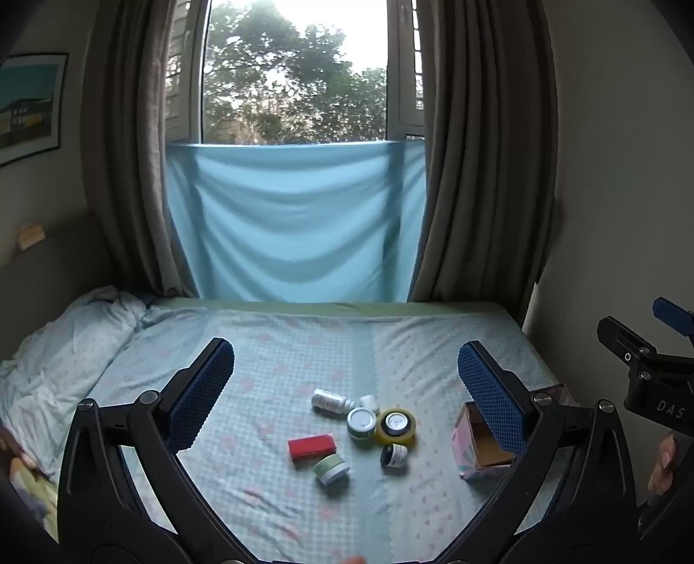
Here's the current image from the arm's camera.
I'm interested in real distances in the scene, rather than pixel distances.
Prompt: Work out how far the spot at pixel 414,219 is from the spot at pixel 322,324.
Response: 60.4 cm

Prompt: depth from camera for the spot at pixel 322,324
Response: Its depth is about 93.7 cm.

Prompt: In terms of distance from the camera, does the spot at pixel 509,431 exceed the spot at pixel 402,130? Write 1 for yes and 0 for no.
Response: 0

Prompt: distance between the spot at pixel 409,171 and the spot at pixel 260,233?
Response: Just about 71.8 cm.

Prompt: In this picture, how far from the camera is the spot at pixel 260,233?
Response: 117.5 cm or so.

Prompt: How far away does the spot at pixel 409,171 sit from the point where this was shot?
Response: I'd say 107.1 cm.

Prompt: Please tell me the depth of the spot at pixel 414,219 as seen from the camera.
Response: 114.8 cm from the camera.

